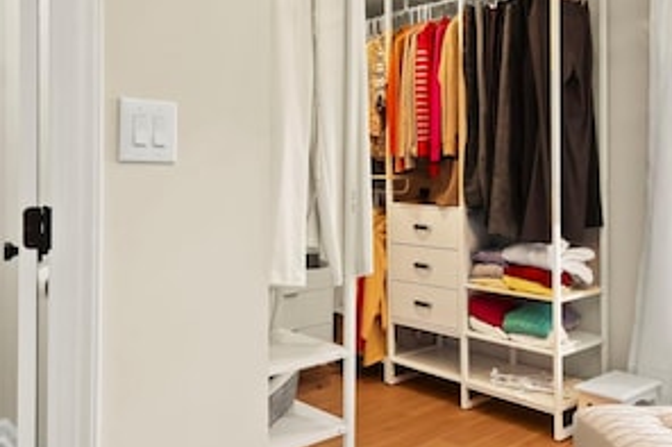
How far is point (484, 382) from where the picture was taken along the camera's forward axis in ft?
10.6

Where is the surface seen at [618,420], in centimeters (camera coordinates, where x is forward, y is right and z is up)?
(194, 78, -55)

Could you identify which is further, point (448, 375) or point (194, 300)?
point (448, 375)

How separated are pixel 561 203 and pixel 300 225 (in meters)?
1.63

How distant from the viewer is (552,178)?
9.68 ft

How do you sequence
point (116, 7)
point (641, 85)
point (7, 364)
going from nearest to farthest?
point (116, 7)
point (7, 364)
point (641, 85)

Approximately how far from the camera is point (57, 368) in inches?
47.8

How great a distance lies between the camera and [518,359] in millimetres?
3555

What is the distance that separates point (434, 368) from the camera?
344cm

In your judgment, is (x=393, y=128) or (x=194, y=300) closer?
(x=194, y=300)

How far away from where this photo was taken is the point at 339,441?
9.58ft

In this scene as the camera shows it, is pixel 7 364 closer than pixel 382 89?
Yes

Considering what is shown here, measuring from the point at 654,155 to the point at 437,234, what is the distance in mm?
1013

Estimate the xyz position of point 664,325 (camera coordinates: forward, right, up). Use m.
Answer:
(2.98, 1.39, -0.43)

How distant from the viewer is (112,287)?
1.26 m

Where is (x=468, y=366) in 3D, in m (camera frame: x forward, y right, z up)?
(3.45, 0.66, -0.72)

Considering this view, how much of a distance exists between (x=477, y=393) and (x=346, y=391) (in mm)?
1604

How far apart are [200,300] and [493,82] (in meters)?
2.12

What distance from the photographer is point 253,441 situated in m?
1.54

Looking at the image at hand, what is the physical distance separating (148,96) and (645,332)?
259 centimetres

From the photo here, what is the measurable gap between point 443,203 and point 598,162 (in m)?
0.71

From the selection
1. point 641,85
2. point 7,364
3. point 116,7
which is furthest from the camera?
point 641,85

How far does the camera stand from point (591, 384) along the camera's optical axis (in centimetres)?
290
